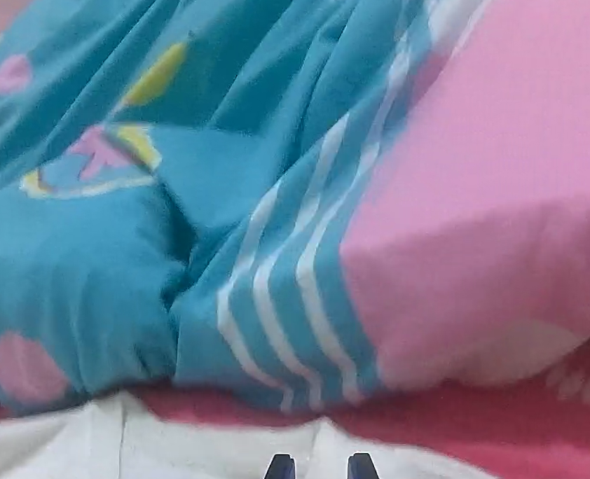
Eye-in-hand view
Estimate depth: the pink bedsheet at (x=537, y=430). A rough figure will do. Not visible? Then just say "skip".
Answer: 21 cm.
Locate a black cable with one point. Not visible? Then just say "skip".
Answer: skip
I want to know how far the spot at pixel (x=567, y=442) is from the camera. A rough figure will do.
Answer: 20 cm.
